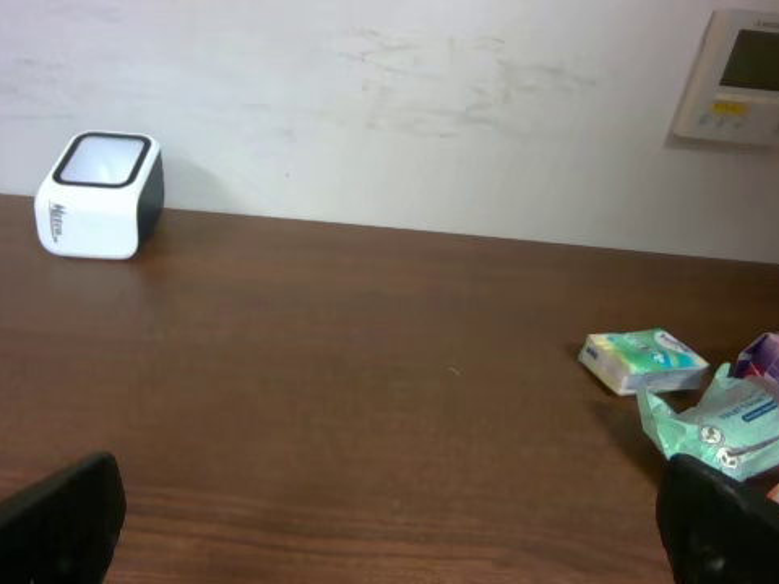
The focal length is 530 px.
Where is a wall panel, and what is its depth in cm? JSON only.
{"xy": [770, 73], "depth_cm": 55.9}
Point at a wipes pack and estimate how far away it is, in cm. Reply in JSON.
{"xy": [726, 419], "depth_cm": 31.7}
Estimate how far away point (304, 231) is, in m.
0.601
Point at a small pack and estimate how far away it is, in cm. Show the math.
Location: (645, 359)
Opposite edges: (585, 366), (702, 357)
Size in the image = √((702 - 585)² + (366 - 357)²) = 117 px
Real size ≈ 8.5 cm
Distance = focal length · real size / size in the image = 530 · 8.5 / 117 = 38.5 cm
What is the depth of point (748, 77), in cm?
56.0
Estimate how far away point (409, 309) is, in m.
0.473
